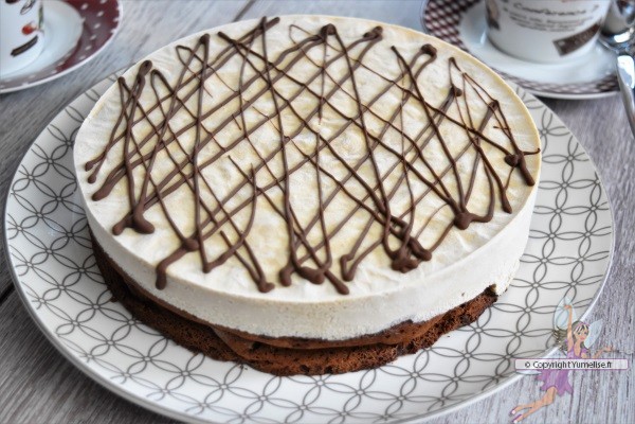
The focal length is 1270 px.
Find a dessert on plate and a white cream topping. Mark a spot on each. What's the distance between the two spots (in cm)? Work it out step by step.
Dessert on plate: pixel (309, 190), depth ~ 54.8 cm
White cream topping: pixel (269, 229), depth ~ 52.9 cm
Difference across the image ~ 2.4 cm
Depth difference = 54.8 - 52.9 = 1.9 cm
Distance = sqrt(difference across the image**2 + depth difference**2) = sqrt(2.4**2 + 1.9**2) = 3.1 cm
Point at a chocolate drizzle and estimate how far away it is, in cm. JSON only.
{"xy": [279, 164], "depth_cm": 56.0}
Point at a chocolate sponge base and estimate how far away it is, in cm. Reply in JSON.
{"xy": [284, 347], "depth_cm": 52.4}
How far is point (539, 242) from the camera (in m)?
0.591
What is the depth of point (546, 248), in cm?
58.7
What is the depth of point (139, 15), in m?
0.758
